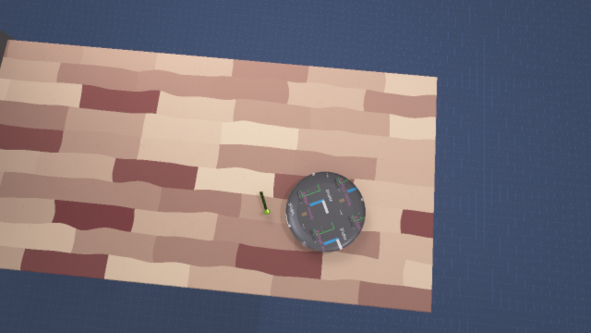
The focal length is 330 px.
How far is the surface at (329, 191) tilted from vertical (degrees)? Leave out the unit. 90
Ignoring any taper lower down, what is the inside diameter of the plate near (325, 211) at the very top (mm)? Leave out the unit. 169
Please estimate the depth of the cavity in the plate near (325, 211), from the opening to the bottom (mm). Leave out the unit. 12
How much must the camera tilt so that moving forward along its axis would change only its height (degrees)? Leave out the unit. 10
